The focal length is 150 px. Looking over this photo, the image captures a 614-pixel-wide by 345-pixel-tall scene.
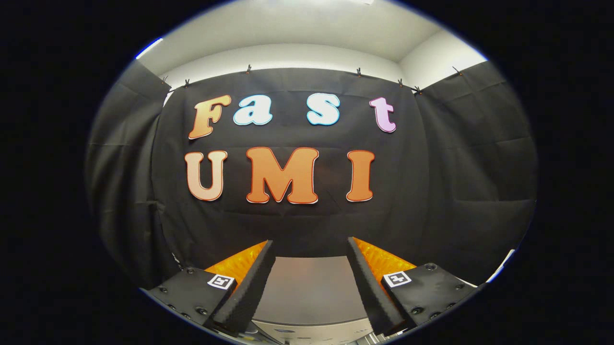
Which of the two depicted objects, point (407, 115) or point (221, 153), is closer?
point (221, 153)

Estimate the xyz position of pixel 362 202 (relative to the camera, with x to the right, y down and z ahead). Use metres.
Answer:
(0.287, 0.175, 0.820)

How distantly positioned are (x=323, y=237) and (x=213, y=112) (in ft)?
3.56

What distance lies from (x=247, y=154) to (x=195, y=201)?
469mm

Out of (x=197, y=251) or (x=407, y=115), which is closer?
(x=197, y=251)

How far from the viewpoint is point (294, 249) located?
0.76 metres

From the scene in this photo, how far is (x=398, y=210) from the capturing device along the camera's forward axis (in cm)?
83.0

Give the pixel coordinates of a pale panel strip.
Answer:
[312,333]

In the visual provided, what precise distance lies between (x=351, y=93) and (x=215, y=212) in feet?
3.91

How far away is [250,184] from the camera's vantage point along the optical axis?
0.76 meters

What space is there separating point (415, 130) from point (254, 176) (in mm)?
1114

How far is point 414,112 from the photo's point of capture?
0.90 m

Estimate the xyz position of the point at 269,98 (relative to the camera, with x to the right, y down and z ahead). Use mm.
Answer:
(-250, -527, 799)

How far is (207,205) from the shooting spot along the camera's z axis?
0.72m

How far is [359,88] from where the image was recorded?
2.860ft

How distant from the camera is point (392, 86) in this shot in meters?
0.91

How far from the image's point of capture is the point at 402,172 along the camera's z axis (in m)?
0.85
